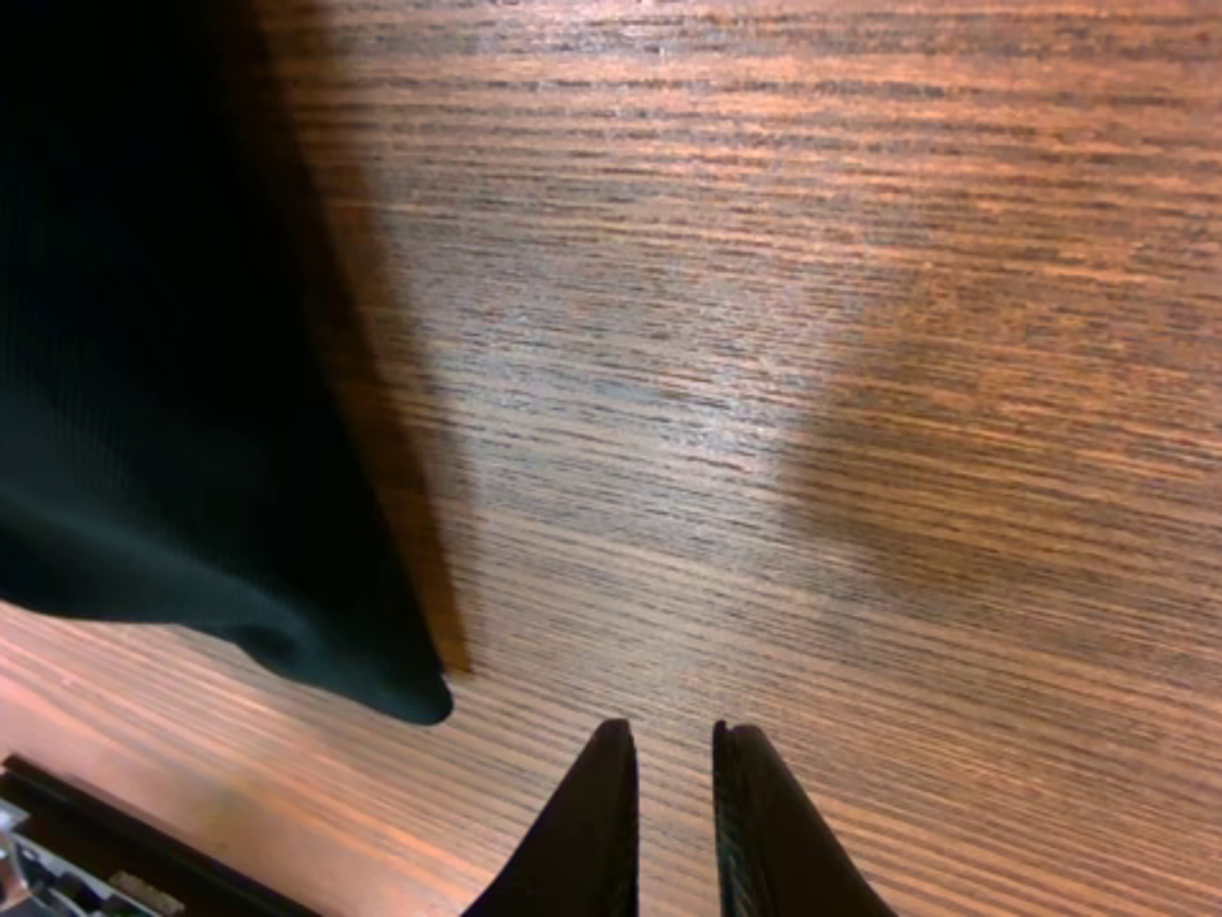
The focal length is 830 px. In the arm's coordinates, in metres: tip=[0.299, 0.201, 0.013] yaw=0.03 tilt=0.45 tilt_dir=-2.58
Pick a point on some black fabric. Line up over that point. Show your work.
Black fabric: pixel (126, 469)
Where the gripper would land: (764, 604)
Gap right in the image ≈ -0.089 m
Gap up in the image ≈ 0.013 m
Image right, in the arm's axes = (cos(yaw), sin(yaw)) = (cos(0.03), sin(0.03)) = (1.000, 0.030)
Image up, in the arm's axes = (-sin(yaw), cos(yaw)) = (-0.030, 1.000)
Move = gap right * image right + gap up * image up = -0.089 * (1.000, 0.030) + 0.013 * (-0.030, 1.000) = (-0.089, 0.010) m
Target = tip + move = (0.299, 0.201) + (-0.089, 0.010) = (0.210, 0.211) m
Length of the move = sqrt((-0.089)^2 + 0.010^2) = 0.090 m
Already lined up (within 0.02 m)? 0.090 >= 0.02, so no
